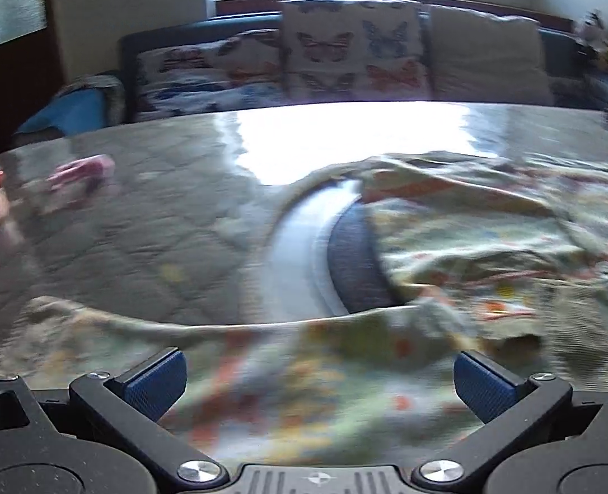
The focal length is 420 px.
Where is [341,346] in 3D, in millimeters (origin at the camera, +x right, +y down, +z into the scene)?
(18, 48, 197)

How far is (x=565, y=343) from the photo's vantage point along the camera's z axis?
177 millimetres

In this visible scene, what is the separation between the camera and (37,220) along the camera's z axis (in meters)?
0.328

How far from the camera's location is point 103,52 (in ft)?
5.515

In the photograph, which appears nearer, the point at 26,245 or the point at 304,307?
the point at 304,307

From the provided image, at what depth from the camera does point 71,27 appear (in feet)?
5.197

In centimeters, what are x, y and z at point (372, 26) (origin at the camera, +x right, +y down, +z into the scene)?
(27.8, -92.7, 155.1)

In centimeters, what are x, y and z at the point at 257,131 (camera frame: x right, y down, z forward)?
(-5.4, -13.1, 46.0)

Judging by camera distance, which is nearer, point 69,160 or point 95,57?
point 69,160

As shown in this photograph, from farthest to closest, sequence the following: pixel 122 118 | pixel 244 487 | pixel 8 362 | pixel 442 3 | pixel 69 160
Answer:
pixel 442 3 → pixel 122 118 → pixel 69 160 → pixel 8 362 → pixel 244 487

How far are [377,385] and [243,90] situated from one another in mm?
1548

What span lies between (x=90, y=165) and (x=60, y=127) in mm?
980

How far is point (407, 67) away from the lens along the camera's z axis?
1.620 m

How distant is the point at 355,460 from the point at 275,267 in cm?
14.0

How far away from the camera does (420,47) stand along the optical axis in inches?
63.54

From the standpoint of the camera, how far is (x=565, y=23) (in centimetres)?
187.6

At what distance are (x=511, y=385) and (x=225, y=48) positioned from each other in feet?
5.739

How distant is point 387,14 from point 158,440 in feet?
5.996

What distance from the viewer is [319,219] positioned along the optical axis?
1.006ft

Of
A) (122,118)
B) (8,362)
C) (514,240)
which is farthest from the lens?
(122,118)

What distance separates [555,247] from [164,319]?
0.866ft

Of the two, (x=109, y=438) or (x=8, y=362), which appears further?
(x=8, y=362)

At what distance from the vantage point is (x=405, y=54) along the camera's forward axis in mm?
1605
